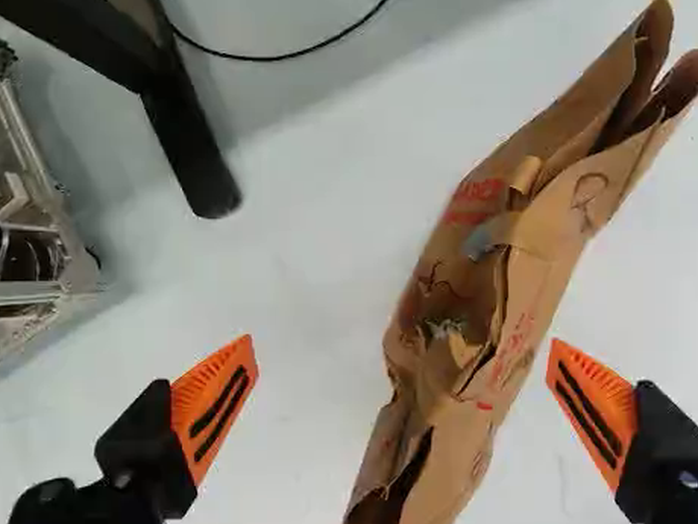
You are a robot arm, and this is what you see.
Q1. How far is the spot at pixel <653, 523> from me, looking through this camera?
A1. about 8 cm

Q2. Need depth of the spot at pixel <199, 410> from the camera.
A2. about 14 cm

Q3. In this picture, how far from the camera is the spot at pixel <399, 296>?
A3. about 53 cm

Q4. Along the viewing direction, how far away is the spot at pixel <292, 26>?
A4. about 58 cm

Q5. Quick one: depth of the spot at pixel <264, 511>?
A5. about 57 cm

